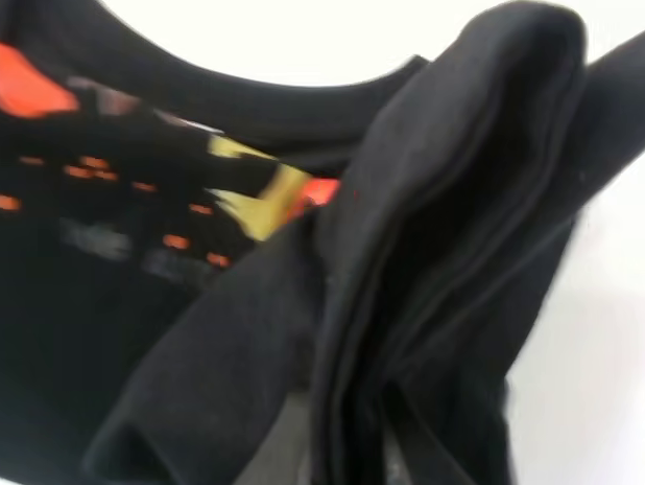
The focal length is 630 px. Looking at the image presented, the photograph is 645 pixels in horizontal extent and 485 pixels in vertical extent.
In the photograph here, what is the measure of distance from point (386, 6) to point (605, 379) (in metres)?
0.164

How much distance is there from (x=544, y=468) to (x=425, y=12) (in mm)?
177

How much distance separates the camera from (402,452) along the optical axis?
91 millimetres

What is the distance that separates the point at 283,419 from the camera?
10.0cm

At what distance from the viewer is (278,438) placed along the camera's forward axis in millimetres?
94

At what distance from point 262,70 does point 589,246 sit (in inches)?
5.54

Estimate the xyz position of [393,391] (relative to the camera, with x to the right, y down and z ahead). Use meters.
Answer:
(0.013, 0.026, 0.112)

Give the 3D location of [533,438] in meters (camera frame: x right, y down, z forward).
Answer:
(0.080, 0.074, 0.241)

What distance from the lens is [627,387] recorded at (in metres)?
0.247

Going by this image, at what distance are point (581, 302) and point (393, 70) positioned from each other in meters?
0.114

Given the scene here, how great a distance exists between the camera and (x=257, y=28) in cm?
23.5

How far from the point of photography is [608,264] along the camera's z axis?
24.7cm

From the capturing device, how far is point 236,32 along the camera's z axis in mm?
234

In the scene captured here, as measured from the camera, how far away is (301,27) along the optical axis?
23.6 centimetres

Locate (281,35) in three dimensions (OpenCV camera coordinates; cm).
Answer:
(-1.5, -7.6, 23.5)

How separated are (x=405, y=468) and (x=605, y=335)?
0.187 metres

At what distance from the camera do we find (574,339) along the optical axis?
245 millimetres

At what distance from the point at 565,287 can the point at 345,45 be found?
0.406 feet
